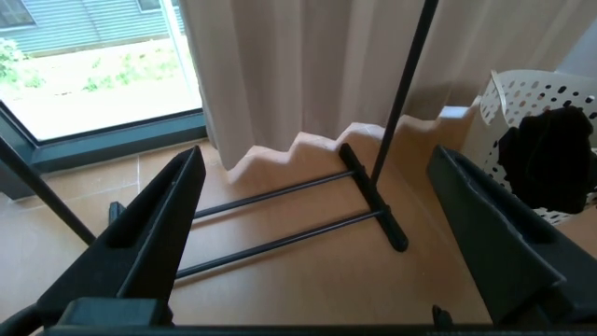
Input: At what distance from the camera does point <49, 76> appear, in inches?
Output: 35 in
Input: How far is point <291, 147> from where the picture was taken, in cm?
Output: 105 cm
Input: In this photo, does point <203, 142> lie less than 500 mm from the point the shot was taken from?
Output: No
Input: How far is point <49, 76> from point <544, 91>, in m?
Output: 1.46 m
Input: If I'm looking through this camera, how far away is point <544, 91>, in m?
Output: 0.90 m
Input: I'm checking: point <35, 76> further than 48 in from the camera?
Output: No
